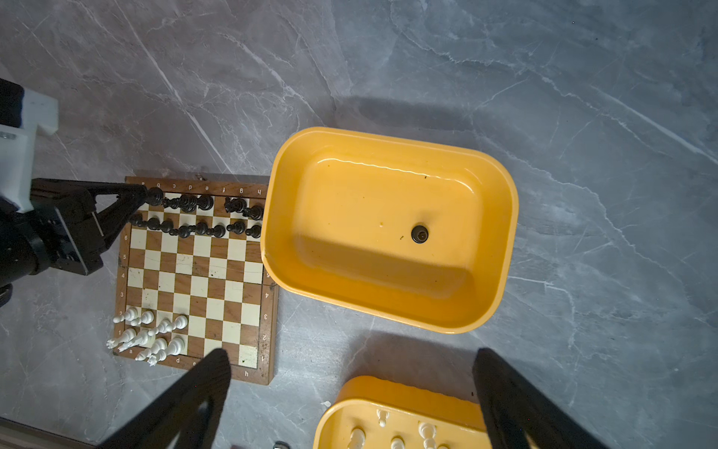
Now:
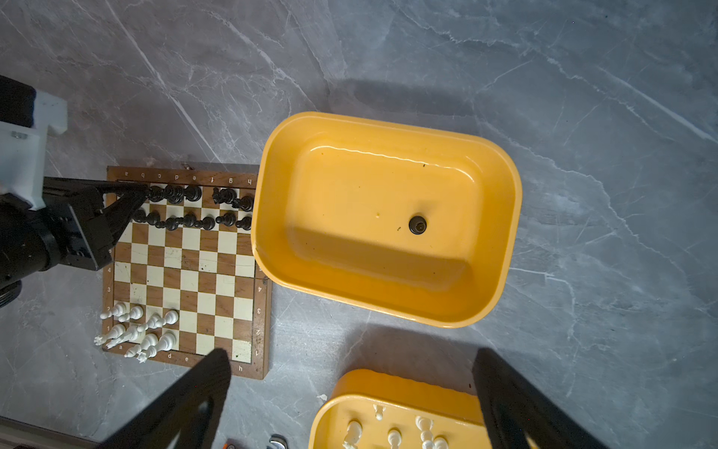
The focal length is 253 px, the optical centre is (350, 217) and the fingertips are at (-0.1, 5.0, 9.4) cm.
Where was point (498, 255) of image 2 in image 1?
[497, 264]
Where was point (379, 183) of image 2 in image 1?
[382, 194]
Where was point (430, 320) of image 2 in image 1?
[432, 326]
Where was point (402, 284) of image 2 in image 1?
[404, 291]
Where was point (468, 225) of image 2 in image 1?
[468, 234]
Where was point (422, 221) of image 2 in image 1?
[424, 230]
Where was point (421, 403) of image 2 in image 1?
[424, 409]
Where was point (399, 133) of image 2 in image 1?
[401, 146]
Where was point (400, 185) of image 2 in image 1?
[402, 196]
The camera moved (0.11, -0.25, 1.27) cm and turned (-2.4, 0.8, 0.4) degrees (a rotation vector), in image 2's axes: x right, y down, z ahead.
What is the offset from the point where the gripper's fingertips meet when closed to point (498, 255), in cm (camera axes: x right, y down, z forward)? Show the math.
In image 1: (497, 264)
Lens distortion: small
With the camera's turn undone = (497, 264) rotated by (2.4, -0.8, -0.4) degrees = (492, 252)
Disparity in x = 492 - 498 = -6 px, too small to triangulate
Estimated depth ≈ 23.0 cm
Right of the camera ≈ 13.4 cm
Down from the camera ≈ 3.3 cm
From the fingertips = (right, down, depth) - fingertips = (13.4, 3.3, 23.0) - (-0.1, 5.0, 9.4) = (13.5, -1.7, 13.6) cm
Would closing now pinch that exact spot? no
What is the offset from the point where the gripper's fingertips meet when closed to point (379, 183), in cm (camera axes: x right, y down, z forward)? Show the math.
In image 1: (382, 194)
Lens distortion: small
With the camera's turn undone = (382, 194) rotated by (2.4, -0.8, -0.4) degrees = (378, 183)
Disparity in x = 378 - 379 = -1 px, too small to triangulate
Estimated depth ≈ 29.7 cm
Right of the camera ≈ 3.3 cm
Down from the camera ≈ -3.7 cm
From the fingertips = (right, down, depth) - fingertips = (3.3, -3.7, 29.7) - (-0.1, 5.0, 9.4) = (3.4, -8.7, 20.3) cm
Would closing now pinch that exact spot? no
